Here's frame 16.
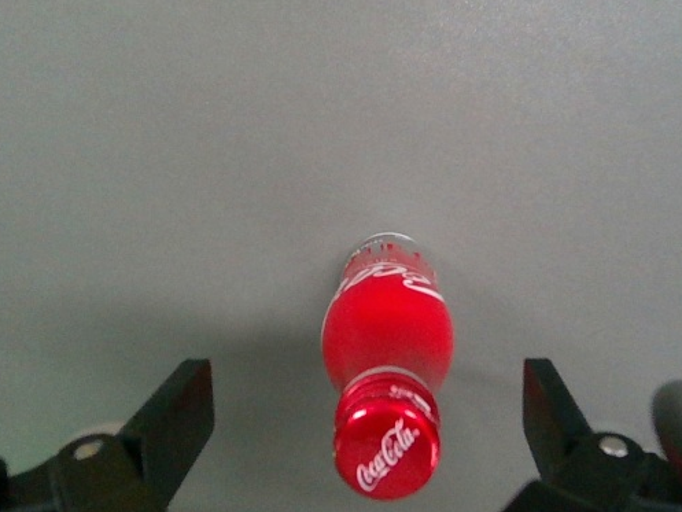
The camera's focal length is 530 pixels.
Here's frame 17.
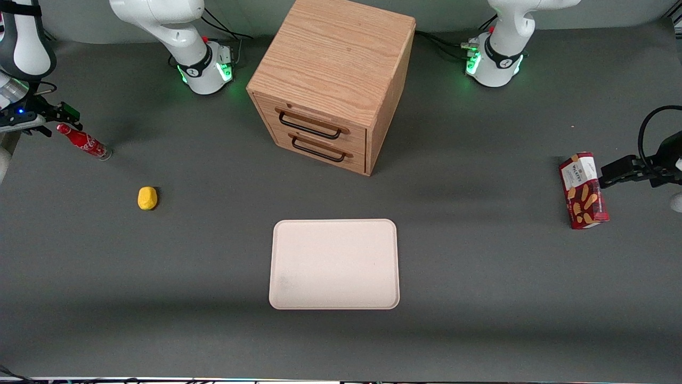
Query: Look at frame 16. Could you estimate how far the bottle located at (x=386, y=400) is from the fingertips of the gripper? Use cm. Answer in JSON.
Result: {"value_cm": 2.6}
